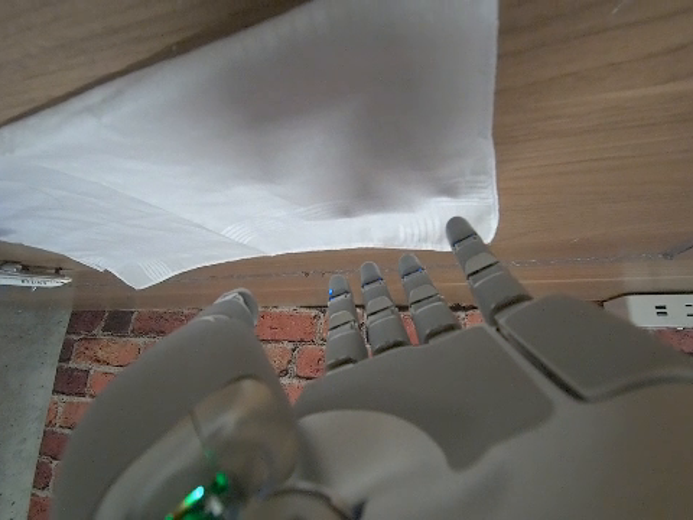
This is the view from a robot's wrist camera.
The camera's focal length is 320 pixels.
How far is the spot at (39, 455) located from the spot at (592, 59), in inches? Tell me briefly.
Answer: Close to 46.9 inches.
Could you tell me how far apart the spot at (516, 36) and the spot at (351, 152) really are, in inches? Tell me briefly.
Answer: 3.2 inches
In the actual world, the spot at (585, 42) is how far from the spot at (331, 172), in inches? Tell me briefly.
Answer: ~4.6 inches
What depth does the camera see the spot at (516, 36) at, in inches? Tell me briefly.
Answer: 4.3 inches or so.
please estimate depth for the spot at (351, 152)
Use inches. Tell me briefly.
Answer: 6.6 inches from the camera.
